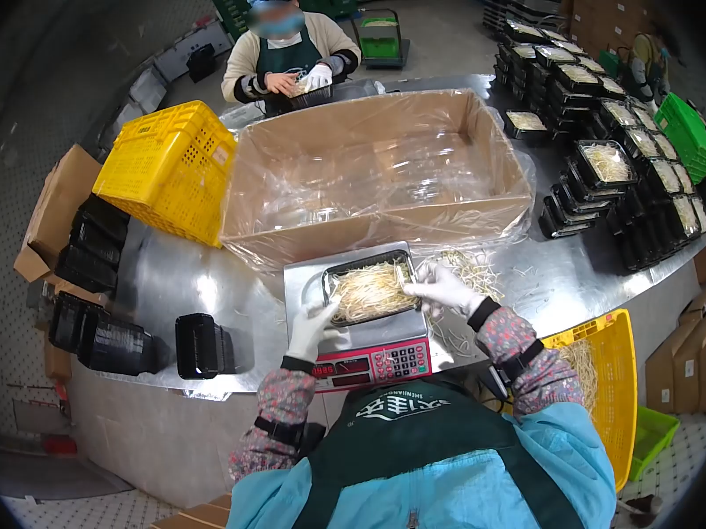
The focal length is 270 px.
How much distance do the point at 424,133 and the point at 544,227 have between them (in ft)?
1.626

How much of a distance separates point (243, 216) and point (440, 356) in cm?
62.6

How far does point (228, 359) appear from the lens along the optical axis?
2.248 feet

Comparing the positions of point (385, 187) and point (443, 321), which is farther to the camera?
point (385, 187)

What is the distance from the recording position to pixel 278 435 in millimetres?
361

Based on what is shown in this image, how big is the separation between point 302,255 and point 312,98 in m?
0.603

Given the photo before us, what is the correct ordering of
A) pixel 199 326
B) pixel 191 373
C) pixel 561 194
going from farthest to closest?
1. pixel 199 326
2. pixel 191 373
3. pixel 561 194

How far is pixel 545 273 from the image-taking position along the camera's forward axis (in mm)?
616

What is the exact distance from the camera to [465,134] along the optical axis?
79.0 cm

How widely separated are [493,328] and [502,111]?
3.071 feet

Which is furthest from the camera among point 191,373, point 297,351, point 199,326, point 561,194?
point 199,326

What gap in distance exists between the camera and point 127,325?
63.5 cm

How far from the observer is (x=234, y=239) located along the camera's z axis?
1.943ft

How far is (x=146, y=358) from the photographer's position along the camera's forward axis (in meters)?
0.683

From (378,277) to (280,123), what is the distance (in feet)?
1.935

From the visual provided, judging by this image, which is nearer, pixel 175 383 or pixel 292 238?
pixel 292 238

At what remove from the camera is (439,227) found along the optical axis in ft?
1.937

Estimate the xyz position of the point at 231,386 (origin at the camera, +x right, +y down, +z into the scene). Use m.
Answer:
(-0.654, 0.673, 1.268)

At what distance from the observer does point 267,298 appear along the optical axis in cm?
72.5

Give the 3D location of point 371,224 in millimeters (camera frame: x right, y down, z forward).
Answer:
(39, -82, 557)

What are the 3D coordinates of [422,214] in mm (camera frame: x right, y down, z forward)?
(143, -103, 538)

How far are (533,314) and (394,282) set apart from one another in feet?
1.371
